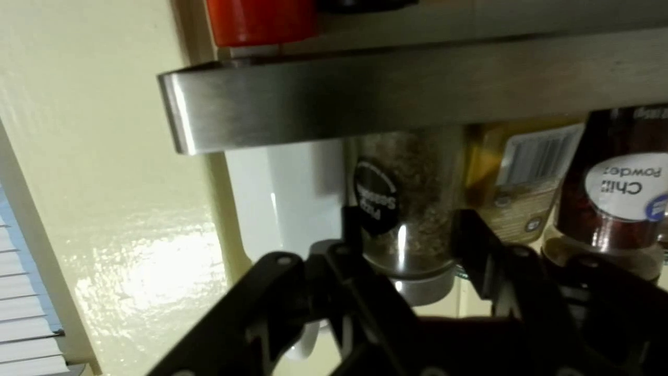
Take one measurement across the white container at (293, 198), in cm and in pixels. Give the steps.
Real size ≈ 4.8 cm
Opposite edges: (236, 208), (345, 196)
Size in the image = √((345 − 236)² + (208 − 196)²) = 110 px
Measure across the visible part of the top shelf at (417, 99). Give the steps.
Real size ≈ 2.3 cm
Opposite edges: (412, 50), (420, 127)
Size in the image = √((420 − 412)² + (127 − 50)²) = 77 px
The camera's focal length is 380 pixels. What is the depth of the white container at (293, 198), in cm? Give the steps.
Depth = focal length × real size ÷ size in the image = 380 × 4.8 ÷ 110 = 16.6 cm
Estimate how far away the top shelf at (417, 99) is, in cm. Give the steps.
Depth = focal length × real size ÷ size in the image = 380 × 2.3 ÷ 77 = 11.4 cm
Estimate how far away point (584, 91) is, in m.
0.13
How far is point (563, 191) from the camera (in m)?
0.17
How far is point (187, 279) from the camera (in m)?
0.21
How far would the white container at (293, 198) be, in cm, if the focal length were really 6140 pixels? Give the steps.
Depth = focal length × real size ÷ size in the image = 6140 × 4.8 ÷ 110 = 267.9 cm
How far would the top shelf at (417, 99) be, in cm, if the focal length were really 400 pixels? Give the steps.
Depth = focal length × real size ÷ size in the image = 400 × 2.3 ÷ 77 = 11.9 cm
